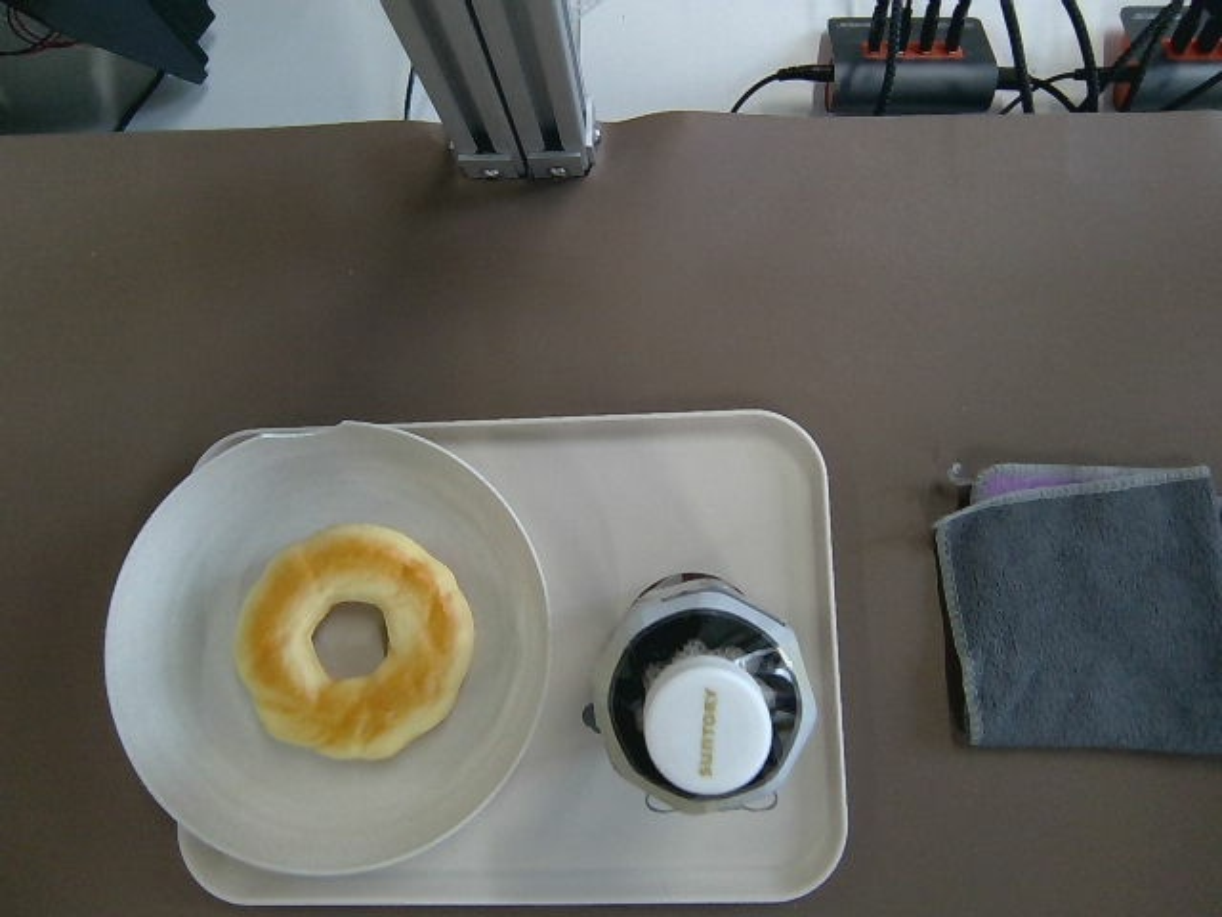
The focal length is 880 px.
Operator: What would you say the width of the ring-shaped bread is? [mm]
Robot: 100
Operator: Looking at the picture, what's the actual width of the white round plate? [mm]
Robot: 196
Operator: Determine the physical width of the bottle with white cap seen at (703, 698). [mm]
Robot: 58
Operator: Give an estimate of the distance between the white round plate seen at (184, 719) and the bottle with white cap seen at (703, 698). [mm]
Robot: 304
